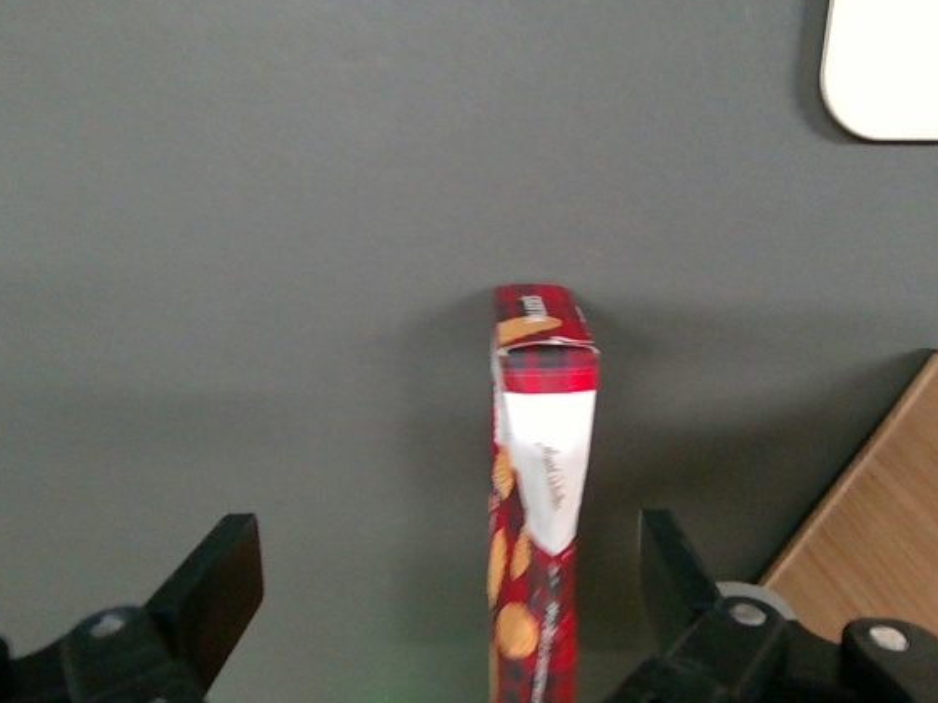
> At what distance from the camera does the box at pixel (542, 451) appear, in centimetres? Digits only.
27.1
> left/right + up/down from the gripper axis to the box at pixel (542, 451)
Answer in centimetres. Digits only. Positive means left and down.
(-3.3, 2.4)
